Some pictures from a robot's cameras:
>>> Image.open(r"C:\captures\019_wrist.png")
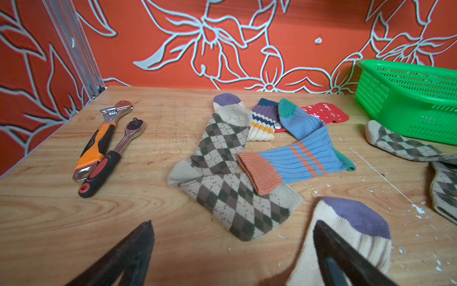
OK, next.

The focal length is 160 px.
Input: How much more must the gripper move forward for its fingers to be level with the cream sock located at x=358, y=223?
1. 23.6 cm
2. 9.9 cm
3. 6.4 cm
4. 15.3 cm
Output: 3
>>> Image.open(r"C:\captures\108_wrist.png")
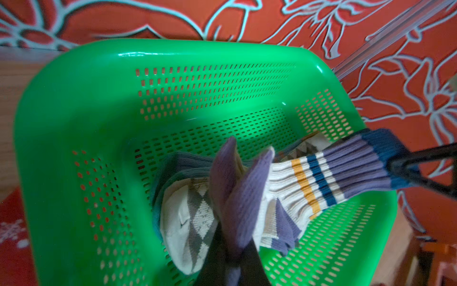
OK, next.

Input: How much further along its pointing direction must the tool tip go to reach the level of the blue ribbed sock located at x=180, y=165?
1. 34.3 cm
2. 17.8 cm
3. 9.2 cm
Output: 3
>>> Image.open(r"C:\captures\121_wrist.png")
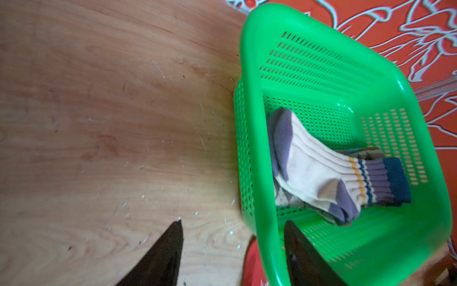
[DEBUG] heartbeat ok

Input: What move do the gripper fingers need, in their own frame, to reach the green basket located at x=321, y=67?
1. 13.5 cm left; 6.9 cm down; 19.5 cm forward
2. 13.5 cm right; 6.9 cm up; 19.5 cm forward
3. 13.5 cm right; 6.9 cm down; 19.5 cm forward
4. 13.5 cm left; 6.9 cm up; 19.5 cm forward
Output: 2
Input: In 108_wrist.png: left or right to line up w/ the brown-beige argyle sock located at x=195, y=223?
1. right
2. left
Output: 2
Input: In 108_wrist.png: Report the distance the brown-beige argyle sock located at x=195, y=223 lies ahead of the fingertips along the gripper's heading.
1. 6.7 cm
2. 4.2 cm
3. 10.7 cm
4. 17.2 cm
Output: 2
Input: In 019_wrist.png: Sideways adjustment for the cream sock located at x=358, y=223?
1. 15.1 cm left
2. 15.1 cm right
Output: 2
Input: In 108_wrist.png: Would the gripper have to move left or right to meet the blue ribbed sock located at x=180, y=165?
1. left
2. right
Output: 1
